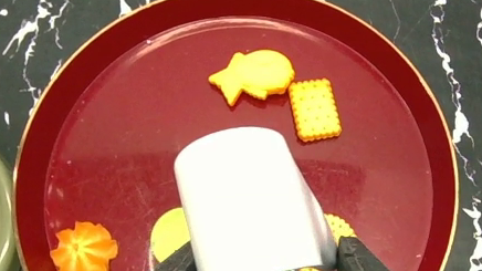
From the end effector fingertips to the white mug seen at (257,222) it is 32 mm.
